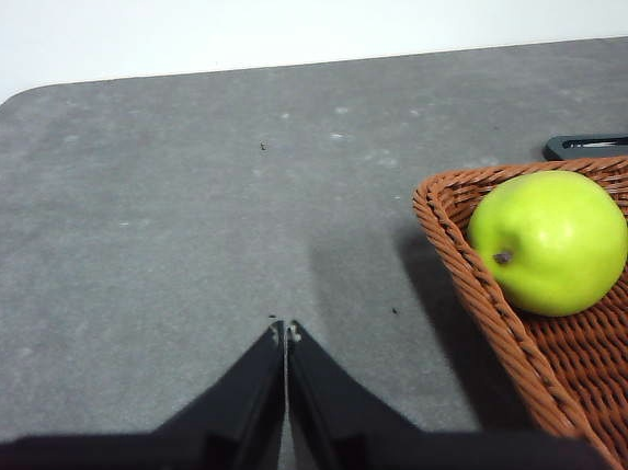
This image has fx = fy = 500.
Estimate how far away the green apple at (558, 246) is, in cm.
24.1
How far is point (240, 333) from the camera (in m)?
0.291
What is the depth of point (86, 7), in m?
0.644
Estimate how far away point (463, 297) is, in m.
0.221
